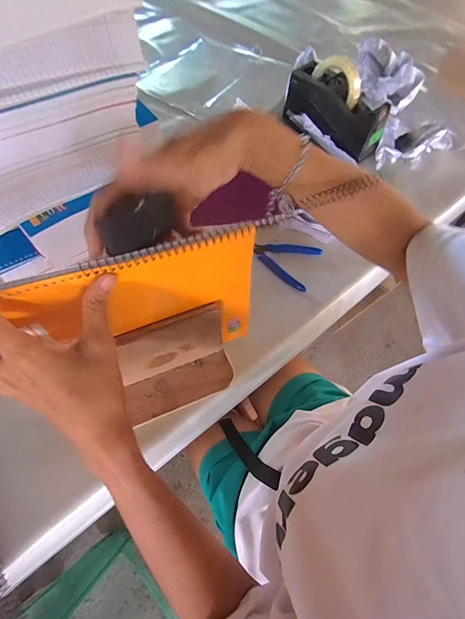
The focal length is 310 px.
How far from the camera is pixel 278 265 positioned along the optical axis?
50.2 centimetres

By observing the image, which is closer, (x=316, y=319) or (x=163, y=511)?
(x=163, y=511)

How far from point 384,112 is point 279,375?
52.5 centimetres

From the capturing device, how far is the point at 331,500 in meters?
0.229

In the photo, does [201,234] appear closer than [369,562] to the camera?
No

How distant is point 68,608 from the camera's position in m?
0.533

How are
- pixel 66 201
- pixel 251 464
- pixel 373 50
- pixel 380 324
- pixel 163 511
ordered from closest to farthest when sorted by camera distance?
pixel 163 511 → pixel 66 201 → pixel 251 464 → pixel 373 50 → pixel 380 324

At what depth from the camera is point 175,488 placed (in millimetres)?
1014

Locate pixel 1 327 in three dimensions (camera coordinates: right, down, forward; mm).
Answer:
(-155, 13, 215)

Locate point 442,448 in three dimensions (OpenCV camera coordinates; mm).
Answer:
(141, 94, 199)

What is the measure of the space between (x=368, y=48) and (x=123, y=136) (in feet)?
1.922

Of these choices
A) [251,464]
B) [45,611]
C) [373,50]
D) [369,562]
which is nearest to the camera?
[369,562]

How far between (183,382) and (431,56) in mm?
1008

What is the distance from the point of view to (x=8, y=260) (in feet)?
1.393

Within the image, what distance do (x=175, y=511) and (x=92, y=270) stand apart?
0.684 feet

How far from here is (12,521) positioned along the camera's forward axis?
349 millimetres

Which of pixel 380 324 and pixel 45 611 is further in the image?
pixel 380 324

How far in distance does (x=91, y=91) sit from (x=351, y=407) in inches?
16.65

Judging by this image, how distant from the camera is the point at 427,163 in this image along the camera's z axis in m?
0.624

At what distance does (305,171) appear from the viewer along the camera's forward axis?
291 mm

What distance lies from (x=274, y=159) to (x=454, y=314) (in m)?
0.222

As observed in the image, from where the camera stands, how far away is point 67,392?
225 mm

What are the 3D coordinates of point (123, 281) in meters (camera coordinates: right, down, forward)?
(-0.092, -0.022, 0.273)
